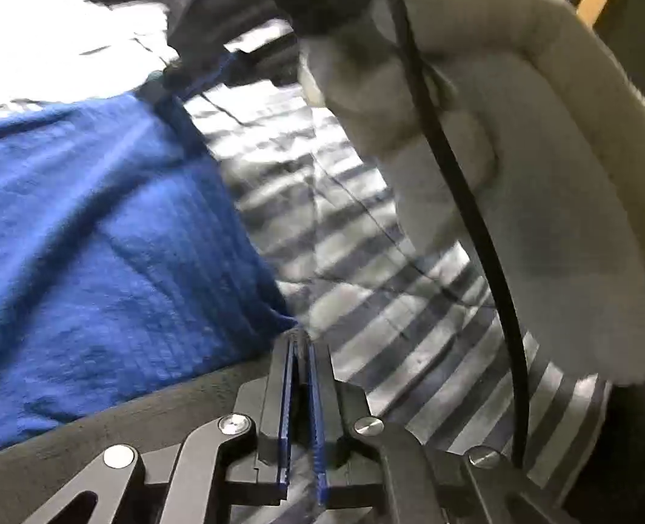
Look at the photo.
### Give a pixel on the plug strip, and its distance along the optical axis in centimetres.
No plug strip in view, so I can't say.

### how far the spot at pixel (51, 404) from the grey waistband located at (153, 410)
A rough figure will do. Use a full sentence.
Between the spot at pixel (51, 404) and the grey waistband located at (153, 410), the distance is 4 cm.

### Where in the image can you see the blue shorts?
(43, 239)

